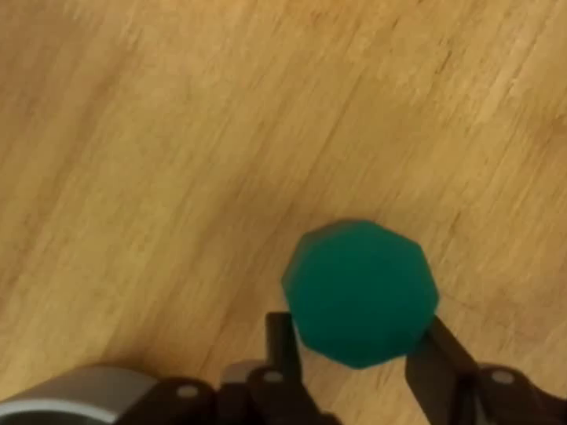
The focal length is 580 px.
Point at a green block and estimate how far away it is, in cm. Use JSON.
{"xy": [358, 281], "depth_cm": 14.8}
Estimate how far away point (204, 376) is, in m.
0.192
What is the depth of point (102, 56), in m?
0.180
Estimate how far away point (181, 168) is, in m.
0.184
